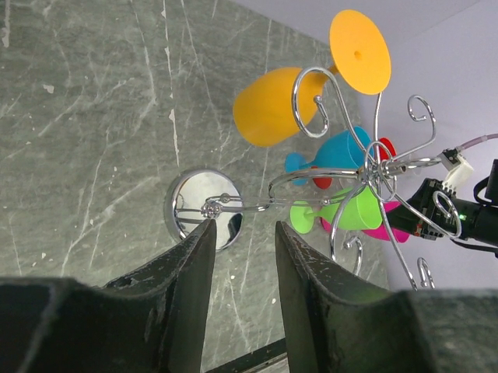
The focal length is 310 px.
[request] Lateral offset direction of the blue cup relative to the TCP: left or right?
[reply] right
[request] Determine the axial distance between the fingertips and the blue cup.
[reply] 32.4 cm
